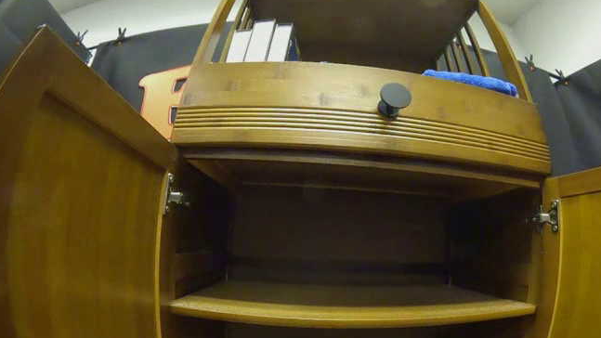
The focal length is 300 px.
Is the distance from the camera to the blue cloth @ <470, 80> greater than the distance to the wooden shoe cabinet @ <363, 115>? yes
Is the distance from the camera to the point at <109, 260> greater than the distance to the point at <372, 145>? no
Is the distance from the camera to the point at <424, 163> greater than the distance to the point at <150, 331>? yes
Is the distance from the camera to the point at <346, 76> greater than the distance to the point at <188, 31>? no
